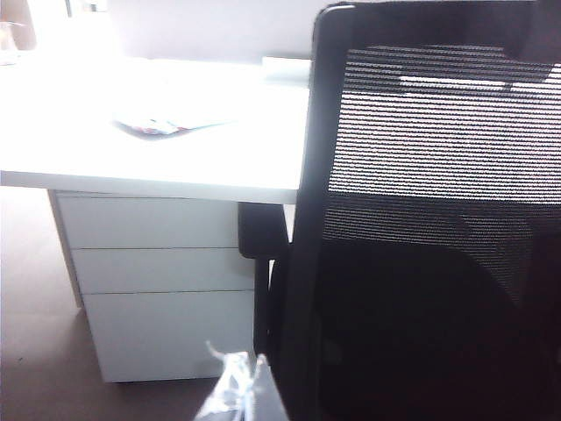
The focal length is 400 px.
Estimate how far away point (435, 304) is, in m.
0.54
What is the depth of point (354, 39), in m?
0.34
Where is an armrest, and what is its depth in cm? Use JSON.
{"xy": [261, 225], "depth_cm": 61.9}
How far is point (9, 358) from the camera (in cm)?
113.3
